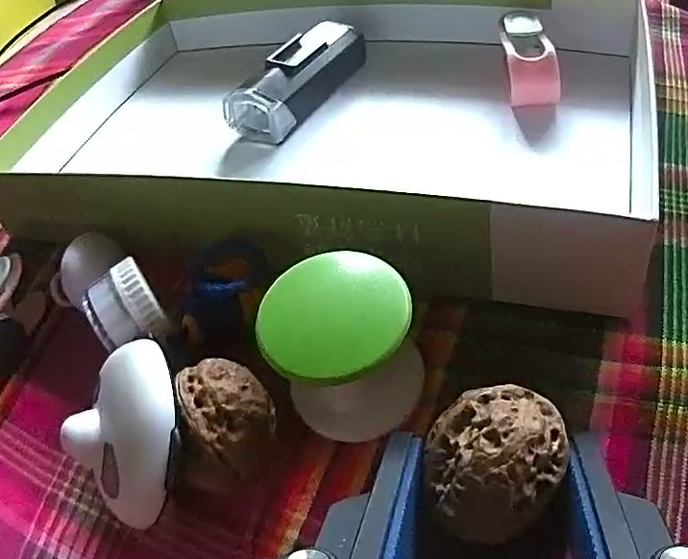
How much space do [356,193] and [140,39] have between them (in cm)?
20.7

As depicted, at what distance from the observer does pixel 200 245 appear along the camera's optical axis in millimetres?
177

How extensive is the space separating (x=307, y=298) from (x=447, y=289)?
4.4 cm

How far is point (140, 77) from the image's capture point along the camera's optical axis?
0.28 metres

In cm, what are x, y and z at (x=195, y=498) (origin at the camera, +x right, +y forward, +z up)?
(-3.8, 13.4, -5.2)

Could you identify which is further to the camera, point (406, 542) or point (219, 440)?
point (219, 440)

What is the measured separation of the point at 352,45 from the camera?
0.775 ft

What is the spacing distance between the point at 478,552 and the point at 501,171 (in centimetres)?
12.0

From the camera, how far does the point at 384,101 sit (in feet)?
0.74

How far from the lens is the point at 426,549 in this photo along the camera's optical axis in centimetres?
11.4

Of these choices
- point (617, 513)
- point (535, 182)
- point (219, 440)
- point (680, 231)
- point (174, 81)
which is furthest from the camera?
point (174, 81)

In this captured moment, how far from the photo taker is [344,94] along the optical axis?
235mm

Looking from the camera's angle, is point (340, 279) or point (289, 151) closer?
point (340, 279)

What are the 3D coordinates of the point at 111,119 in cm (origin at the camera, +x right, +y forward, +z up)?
(-11.7, 26.9, 7.7)

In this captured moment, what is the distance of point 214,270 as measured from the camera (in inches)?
6.08

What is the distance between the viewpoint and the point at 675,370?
0.413 ft

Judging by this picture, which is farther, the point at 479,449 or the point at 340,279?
the point at 340,279

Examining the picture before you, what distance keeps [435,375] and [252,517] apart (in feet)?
0.18

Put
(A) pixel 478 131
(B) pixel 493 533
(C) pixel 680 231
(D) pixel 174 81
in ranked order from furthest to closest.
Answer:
1. (D) pixel 174 81
2. (A) pixel 478 131
3. (C) pixel 680 231
4. (B) pixel 493 533

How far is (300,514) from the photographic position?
126mm

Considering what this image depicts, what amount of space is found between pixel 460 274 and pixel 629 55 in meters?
0.15

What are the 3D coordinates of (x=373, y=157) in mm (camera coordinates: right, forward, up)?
(9, 203, 42)

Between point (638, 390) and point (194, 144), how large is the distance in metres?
0.19
